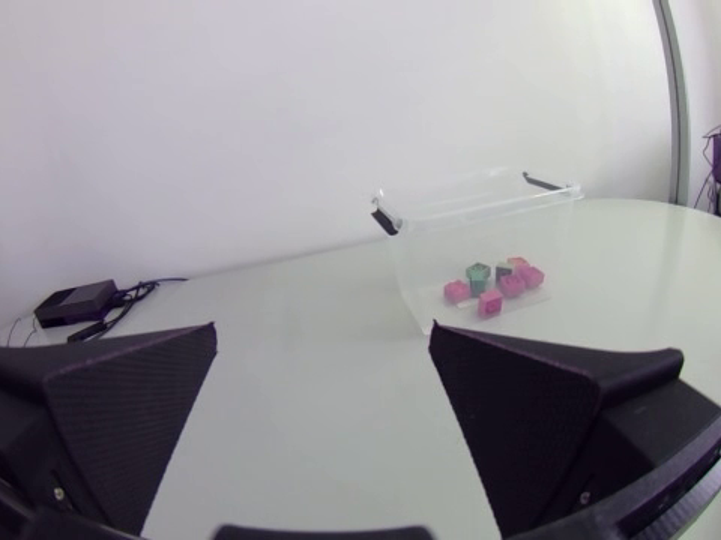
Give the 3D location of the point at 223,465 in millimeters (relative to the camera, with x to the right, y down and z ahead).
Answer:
(-139, 214, 300)

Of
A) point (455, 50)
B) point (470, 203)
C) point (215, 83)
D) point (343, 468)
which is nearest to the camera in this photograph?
point (343, 468)

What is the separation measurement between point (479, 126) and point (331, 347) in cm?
63.4

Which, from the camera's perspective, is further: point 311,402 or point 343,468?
point 311,402

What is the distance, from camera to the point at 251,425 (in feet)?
1.16

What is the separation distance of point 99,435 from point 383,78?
0.78 metres

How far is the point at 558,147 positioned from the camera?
0.81m

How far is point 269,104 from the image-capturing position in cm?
65.0

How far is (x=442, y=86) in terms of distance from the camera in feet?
2.29

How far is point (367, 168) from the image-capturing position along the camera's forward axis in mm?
749

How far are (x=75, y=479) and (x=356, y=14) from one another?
82.3cm

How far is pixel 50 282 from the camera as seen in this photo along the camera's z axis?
27.56 inches

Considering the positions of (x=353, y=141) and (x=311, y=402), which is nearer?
(x=311, y=402)

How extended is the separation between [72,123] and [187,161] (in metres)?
0.35

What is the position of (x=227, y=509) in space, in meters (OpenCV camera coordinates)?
(-0.118, 0.234, 0.250)

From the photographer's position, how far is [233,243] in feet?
2.51

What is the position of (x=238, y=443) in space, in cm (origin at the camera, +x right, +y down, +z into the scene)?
(-13.0, 19.7, 32.8)

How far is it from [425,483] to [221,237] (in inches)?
26.85

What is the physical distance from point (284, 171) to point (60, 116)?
62.4 cm

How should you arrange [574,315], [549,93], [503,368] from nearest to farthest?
[503,368] < [574,315] < [549,93]

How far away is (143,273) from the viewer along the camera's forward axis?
2.464 ft

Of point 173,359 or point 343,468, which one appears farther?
point 343,468

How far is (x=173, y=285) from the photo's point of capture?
0.74 m
